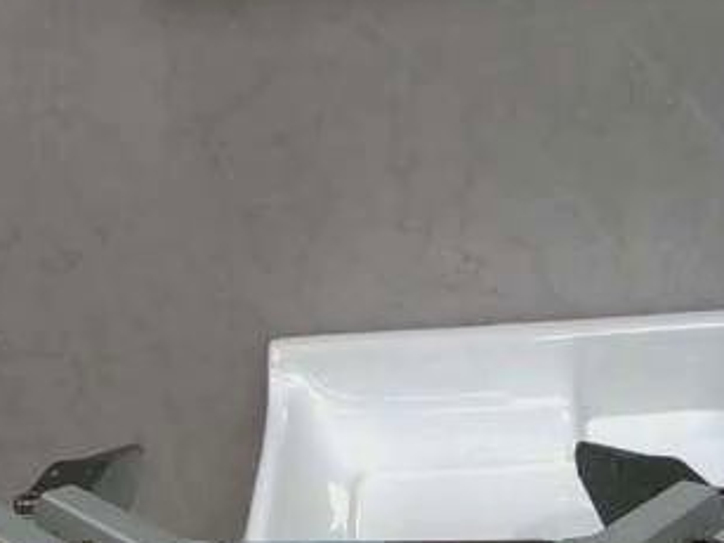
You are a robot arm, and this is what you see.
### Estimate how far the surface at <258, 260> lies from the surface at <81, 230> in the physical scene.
The distance is about 5.1 in.

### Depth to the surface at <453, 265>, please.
It's roughly 26.3 in from the lens.

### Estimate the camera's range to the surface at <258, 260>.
Maybe 26.2 in.

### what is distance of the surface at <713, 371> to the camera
The camera is 26.3 in from the surface at <713, 371>.

